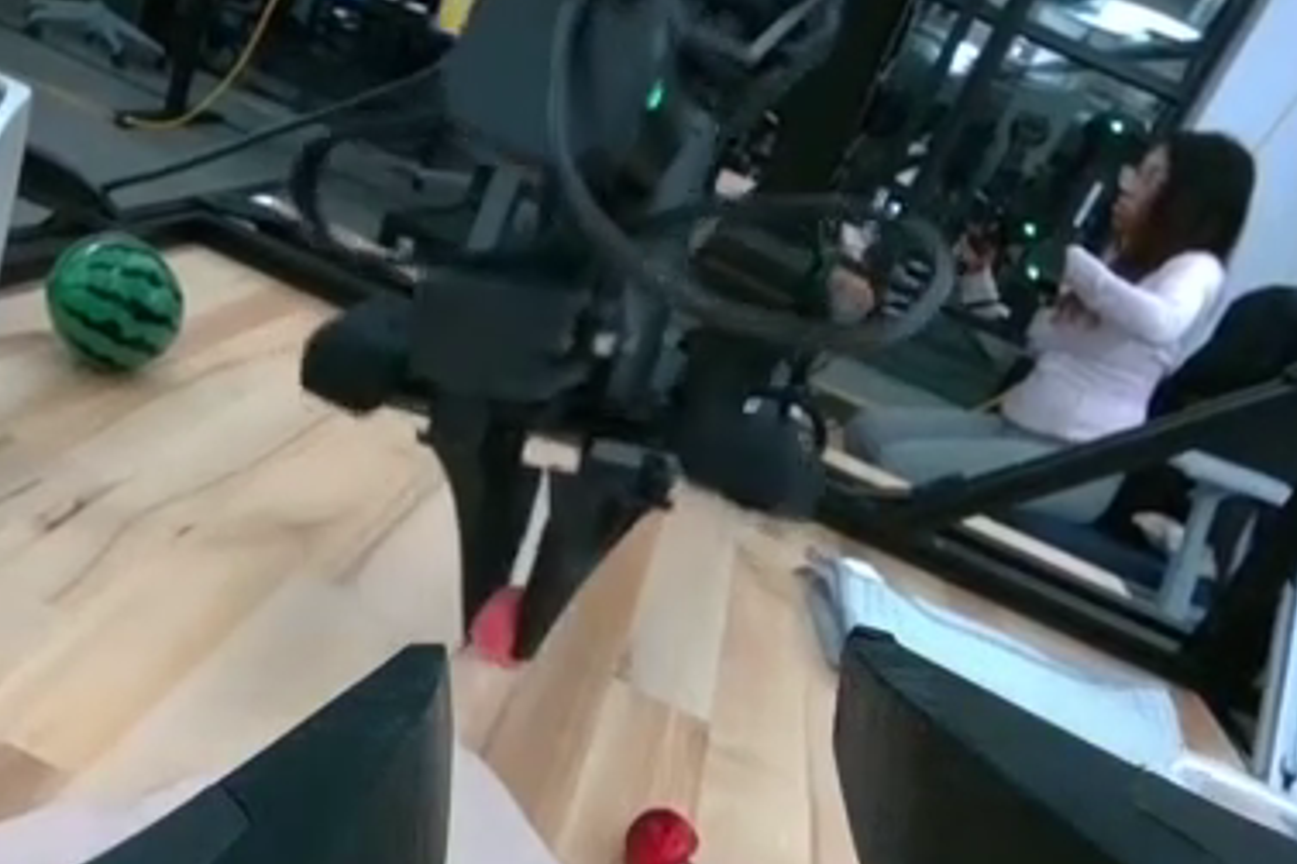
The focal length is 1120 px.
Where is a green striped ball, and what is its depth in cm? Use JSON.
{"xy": [115, 287], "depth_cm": 51.1}
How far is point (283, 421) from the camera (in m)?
0.56
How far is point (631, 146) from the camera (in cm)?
31.8
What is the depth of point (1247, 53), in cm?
366.4
